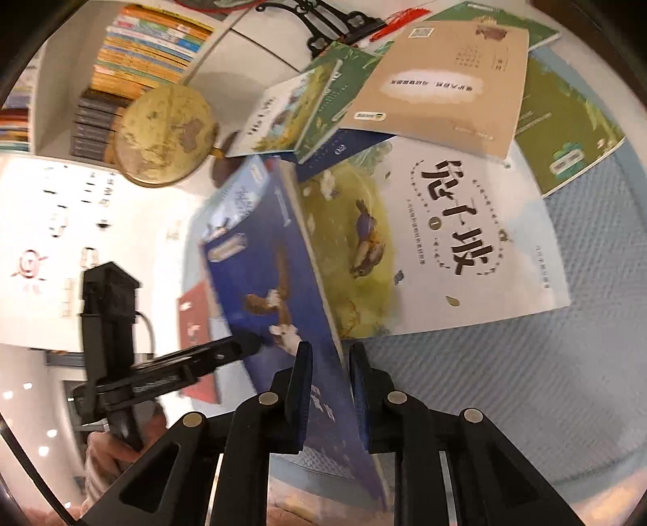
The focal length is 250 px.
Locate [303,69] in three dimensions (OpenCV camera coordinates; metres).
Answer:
(-0.038, -0.370, 0.313)

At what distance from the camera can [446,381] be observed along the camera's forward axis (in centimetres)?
15.2

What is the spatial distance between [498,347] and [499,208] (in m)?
0.092

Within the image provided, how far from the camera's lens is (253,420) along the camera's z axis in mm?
65

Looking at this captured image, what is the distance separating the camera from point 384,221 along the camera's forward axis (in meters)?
0.189

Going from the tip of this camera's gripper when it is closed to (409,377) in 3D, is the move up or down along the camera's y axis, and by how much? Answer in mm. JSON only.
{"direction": "down", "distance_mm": 33}

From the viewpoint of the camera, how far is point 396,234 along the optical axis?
0.599ft

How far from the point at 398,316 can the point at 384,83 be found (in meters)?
0.223

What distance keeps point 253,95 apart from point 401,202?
0.445 metres

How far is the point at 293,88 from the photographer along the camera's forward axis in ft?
0.989

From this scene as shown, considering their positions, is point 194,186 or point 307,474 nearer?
point 307,474

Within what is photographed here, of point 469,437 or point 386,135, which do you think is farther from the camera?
point 386,135

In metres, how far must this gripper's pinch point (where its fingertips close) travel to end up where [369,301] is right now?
0.077

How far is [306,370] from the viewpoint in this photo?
0.310 ft

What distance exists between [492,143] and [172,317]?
673mm

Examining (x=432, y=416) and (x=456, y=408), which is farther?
(x=456, y=408)

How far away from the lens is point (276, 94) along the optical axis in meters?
0.334

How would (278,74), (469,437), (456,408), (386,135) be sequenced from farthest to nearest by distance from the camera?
1. (278,74)
2. (386,135)
3. (456,408)
4. (469,437)

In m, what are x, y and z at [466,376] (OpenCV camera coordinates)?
(0.097, 0.064, 0.145)

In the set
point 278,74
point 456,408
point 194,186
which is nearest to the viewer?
point 456,408

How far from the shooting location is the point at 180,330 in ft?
1.577

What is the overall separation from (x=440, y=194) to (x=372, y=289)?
9.0 centimetres

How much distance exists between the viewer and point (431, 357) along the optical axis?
162 millimetres

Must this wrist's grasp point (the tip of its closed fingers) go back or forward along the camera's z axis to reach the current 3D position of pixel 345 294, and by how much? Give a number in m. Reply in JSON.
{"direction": "forward", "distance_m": 0.080}

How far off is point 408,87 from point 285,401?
10.05 inches

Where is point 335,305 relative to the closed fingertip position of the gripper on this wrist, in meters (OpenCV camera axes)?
(0.007, -0.018, 0.084)

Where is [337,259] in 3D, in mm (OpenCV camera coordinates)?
(10, -21, 216)
